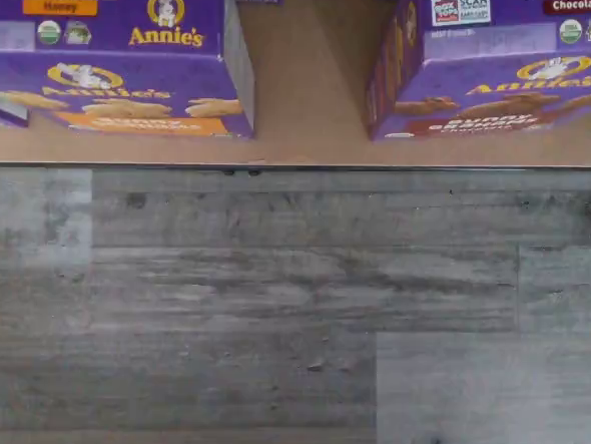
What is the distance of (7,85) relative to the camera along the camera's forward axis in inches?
12.47

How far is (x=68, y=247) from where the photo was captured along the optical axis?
1.742 ft

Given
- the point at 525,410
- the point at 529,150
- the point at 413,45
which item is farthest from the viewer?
the point at 525,410

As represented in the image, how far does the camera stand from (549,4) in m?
0.259

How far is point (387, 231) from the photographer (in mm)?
530

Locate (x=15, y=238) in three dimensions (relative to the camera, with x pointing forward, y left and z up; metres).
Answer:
(0.532, 0.243, -0.014)

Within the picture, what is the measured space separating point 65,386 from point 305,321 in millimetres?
214

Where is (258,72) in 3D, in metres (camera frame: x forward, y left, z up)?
(0.466, 0.028, 0.114)

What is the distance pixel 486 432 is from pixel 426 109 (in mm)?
312

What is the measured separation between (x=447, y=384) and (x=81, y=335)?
1.051 ft

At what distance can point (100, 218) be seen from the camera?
1.745 feet

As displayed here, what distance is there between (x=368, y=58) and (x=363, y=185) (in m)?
0.113

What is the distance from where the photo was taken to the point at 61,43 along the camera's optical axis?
264 mm

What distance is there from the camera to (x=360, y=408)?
20.56 inches

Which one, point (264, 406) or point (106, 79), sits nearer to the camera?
point (106, 79)

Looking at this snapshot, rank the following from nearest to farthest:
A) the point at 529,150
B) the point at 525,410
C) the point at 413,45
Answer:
the point at 413,45 < the point at 529,150 < the point at 525,410

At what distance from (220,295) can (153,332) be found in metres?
0.066

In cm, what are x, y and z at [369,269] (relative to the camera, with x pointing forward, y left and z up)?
(52.8, -6.5, -4.1)

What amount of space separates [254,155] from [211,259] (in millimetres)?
113

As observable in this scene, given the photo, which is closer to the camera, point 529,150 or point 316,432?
point 529,150

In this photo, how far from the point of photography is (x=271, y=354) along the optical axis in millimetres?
525

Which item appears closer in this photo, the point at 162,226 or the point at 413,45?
the point at 413,45

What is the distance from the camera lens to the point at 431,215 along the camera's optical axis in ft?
1.738
